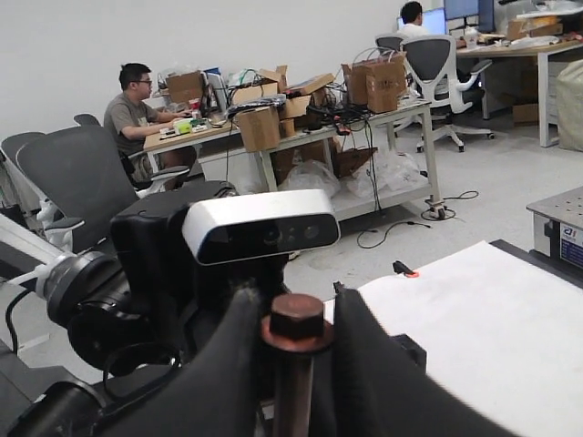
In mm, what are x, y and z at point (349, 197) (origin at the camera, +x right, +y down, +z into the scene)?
(328, -8, 2747)

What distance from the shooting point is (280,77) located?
2861 mm

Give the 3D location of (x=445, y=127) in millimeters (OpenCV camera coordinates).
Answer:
(1312, -626, 3929)

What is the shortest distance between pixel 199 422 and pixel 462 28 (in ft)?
16.657

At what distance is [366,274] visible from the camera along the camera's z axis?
7.356ft

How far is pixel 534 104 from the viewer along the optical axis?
3791 mm

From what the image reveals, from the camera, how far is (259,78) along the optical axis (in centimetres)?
290.1

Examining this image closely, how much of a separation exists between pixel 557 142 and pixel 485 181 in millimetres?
831

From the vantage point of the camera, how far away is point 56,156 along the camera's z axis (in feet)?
6.839

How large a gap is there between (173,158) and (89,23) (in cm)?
145.8

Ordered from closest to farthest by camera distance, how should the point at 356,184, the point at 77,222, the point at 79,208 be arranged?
1. the point at 77,222
2. the point at 79,208
3. the point at 356,184

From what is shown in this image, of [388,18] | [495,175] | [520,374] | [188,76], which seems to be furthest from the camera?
[388,18]

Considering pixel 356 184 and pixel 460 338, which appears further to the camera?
pixel 356 184

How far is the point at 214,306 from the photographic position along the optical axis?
21.4 centimetres

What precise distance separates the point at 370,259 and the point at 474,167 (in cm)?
140.7

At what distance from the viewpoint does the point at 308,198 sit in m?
0.193

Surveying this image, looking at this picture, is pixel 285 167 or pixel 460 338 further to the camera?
pixel 285 167

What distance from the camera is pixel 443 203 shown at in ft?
9.212

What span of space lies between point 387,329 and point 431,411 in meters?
0.622

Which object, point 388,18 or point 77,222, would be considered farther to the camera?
point 388,18

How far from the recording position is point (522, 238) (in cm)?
222.0

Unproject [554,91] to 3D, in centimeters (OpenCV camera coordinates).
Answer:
(186.3, -77.2, 325.3)

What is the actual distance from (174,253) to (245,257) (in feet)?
0.207
